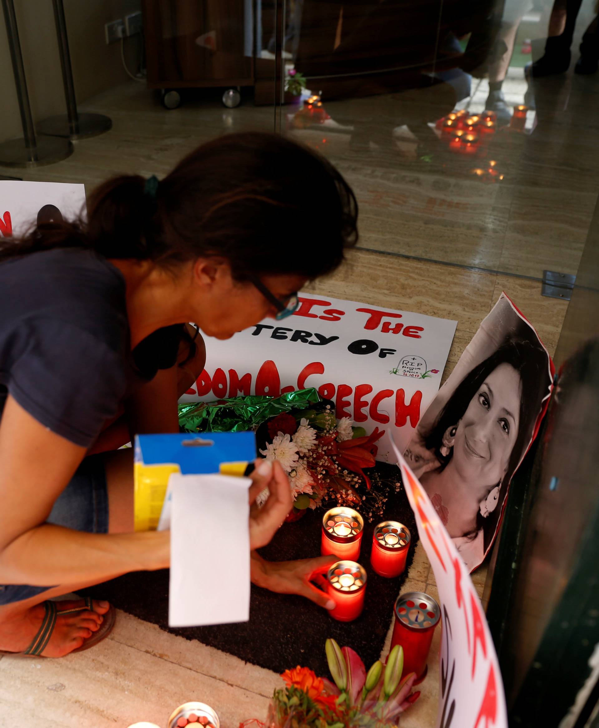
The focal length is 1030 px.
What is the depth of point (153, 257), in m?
1.485
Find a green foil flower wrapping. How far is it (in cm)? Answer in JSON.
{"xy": [240, 410], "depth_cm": 206.3}
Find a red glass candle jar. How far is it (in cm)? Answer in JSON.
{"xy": [415, 630], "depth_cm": 162.2}
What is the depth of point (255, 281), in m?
1.451
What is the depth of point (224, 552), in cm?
131.2
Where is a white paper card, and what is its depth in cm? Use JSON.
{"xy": [210, 551], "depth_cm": 130.9}
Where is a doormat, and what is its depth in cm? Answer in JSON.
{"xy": [286, 614], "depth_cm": 180.2}
